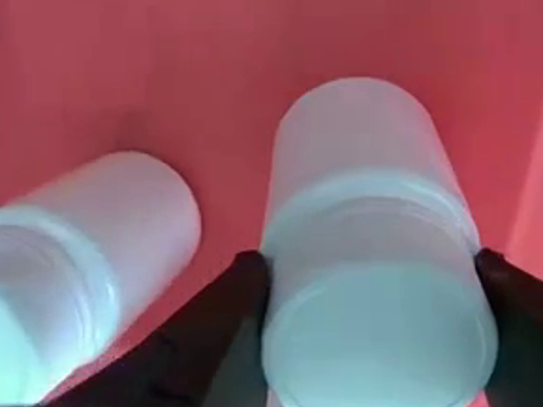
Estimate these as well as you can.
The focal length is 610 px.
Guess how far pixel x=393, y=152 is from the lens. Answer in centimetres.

approximately 11 centimetres

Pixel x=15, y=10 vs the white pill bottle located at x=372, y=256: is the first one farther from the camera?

yes

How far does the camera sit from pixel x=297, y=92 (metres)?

approximately 0.16 metres

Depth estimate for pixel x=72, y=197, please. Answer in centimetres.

approximately 14 centimetres

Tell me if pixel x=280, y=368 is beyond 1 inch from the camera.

yes

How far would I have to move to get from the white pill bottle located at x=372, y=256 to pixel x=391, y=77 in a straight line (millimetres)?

approximately 79 millimetres

